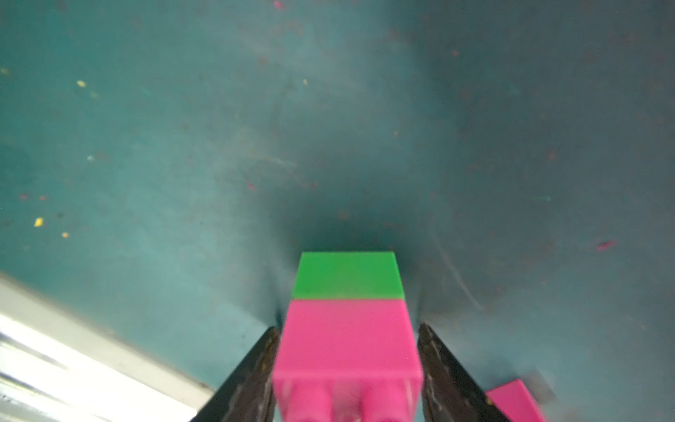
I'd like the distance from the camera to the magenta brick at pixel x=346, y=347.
~5.7 cm.
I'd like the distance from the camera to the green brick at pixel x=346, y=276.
~7.3 cm.
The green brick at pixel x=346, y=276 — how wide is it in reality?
~1.5 cm.
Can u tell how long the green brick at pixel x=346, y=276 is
~3.2 cm.
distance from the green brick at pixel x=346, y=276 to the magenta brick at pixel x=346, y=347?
~2.0 cm.
